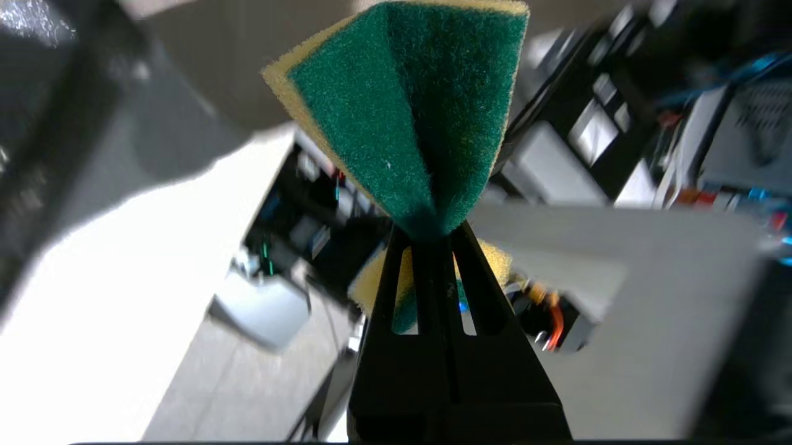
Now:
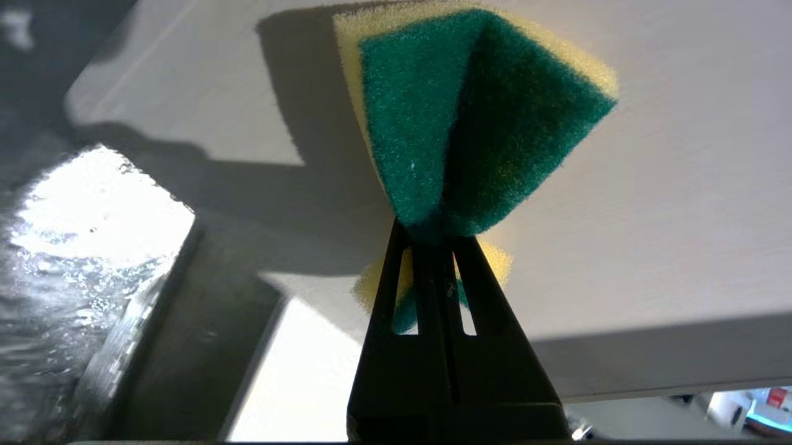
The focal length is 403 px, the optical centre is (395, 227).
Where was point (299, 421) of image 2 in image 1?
[163, 209]
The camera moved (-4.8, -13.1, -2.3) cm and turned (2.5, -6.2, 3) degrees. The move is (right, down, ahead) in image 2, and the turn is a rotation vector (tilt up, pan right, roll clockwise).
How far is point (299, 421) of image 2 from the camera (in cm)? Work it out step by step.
Match in image 1: (163, 209)
Lens distortion: small
Without the rotation = (163, 209) rotated by (-2.5, 6.2, -3) degrees = (218, 238)
Shift in y = 238 - 421 = -183 px
Pixels from centre = 238 - 227 = 11 px
Depth = (focal length · move down - pixels from centre · move ahead) / shift = (403 · (-13.1) - 11 · (-2.3)) / (-183) = (-5279.3 - (-25.3)) / (-183) = -5254 / (-183) = 28.7 cm
